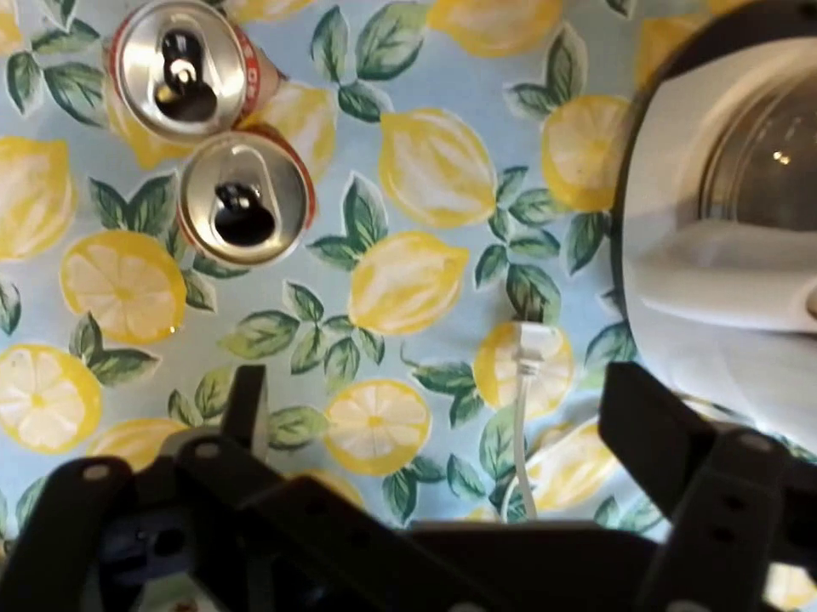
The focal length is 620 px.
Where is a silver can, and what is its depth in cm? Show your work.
Pixel: (247, 205)
Endpoints: (177, 211), (312, 185)
Apparent size = sqrt((312 - 177)^2 + (211 - 185)^2) = 137 px
Real size ≈ 5.6 cm
Distance from the camera = focal length * real size / apparent size = 620 * 5.6 / 137 = 25.3 cm
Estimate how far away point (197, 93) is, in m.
0.251
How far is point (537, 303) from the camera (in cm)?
43.6
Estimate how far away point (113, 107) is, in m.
0.381
